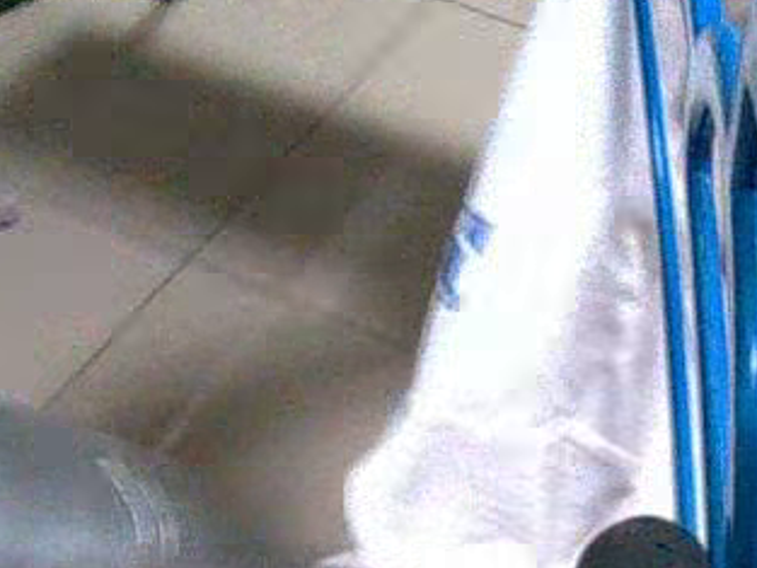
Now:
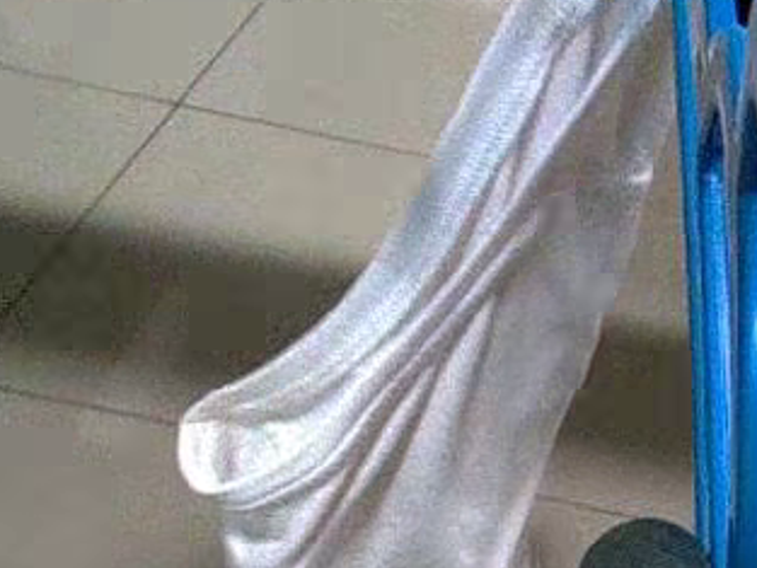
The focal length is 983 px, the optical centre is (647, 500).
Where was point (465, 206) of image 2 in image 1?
moved
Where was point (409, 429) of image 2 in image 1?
hidden
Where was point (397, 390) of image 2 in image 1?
moved
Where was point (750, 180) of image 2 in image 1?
on the gripper
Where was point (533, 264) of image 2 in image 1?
moved
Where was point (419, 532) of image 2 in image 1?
out of view
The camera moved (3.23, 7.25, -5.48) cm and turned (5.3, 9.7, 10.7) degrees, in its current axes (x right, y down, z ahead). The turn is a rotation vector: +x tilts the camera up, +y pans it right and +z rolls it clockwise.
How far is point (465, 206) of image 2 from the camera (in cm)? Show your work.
Match in image 1: it moved, so can't triangulate
Depth: about 29.6 cm
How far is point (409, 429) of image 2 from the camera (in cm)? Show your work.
Match in image 1: hidden, so can't triangulate
Depth: about 34.5 cm
